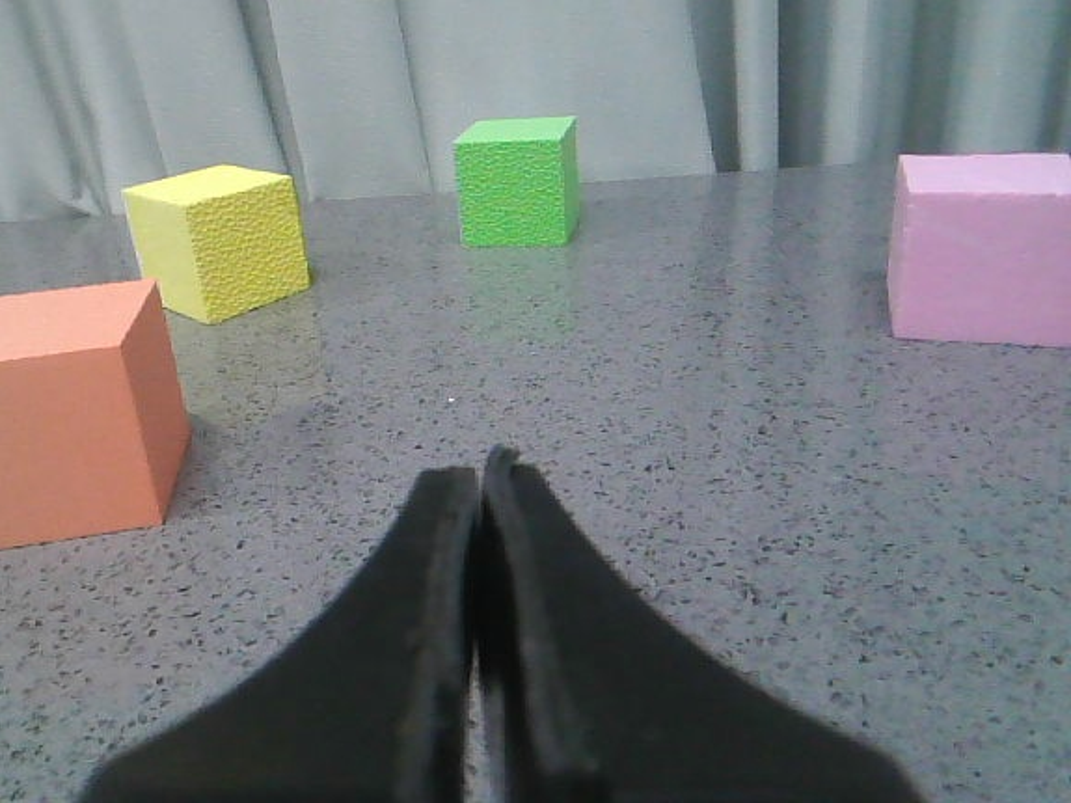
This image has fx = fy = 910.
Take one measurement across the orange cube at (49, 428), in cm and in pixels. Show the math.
Real size ≈ 8.1 cm
Edge pixels: (29, 295), (66, 537)
Size in pixels = √((66 − 29)² + (537 − 295)²) = 245 px
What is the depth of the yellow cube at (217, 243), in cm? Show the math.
Real size ≈ 8.3 cm
Edge pixels: (140, 262), (301, 224)
Size in pixels = √((301 − 140)² + (262 − 224)²) = 165 px
Distance from the camera = focal length × real size / size in pixels = 910 × 8.3 / 165 = 45.8 cm
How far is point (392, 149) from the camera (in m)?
0.630
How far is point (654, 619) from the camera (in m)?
0.080
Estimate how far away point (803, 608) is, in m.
0.227
